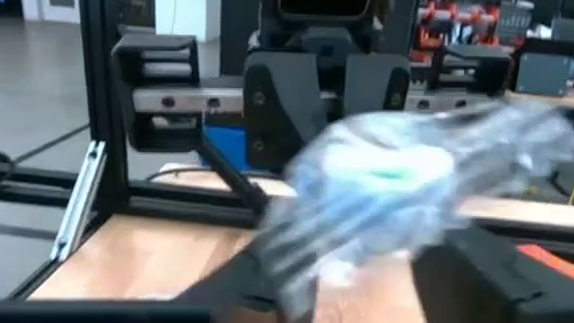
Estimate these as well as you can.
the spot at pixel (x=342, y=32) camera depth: 204 mm
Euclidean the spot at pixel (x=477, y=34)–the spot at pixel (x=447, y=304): 2163 mm
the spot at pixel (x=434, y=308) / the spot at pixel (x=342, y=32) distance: 150 mm
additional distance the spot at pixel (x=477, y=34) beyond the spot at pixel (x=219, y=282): 1889 mm
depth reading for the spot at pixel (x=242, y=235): 594 mm
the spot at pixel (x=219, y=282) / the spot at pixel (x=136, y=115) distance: 157 mm
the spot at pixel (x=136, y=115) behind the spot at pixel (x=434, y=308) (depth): 119 mm
